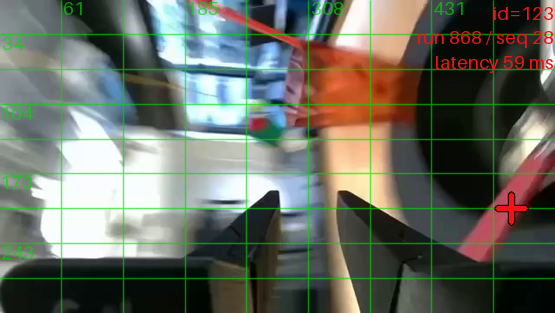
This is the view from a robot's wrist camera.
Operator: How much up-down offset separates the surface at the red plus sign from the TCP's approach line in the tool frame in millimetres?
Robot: Down: 25 millimeters
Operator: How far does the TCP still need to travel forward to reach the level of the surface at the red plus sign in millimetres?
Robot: 42 millimeters
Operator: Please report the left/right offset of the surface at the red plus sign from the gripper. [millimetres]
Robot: Right: 121 millimeters
